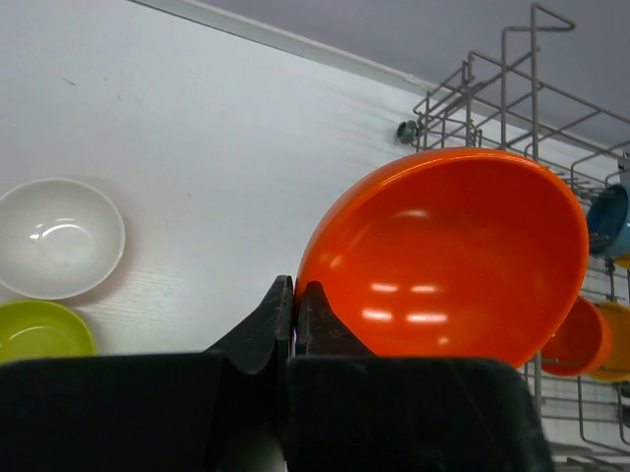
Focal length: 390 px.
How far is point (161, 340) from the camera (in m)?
0.418
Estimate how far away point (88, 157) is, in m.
0.426
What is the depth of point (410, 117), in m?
0.602
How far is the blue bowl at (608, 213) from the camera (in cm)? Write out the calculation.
True span: about 10.8 cm
Opposite edges: (608, 188), (608, 257)
Apparent span = 257 - 188 = 69 px
Depth = focal length * true span / apparent span = 390 * 10.8 / 69 = 61.0 cm
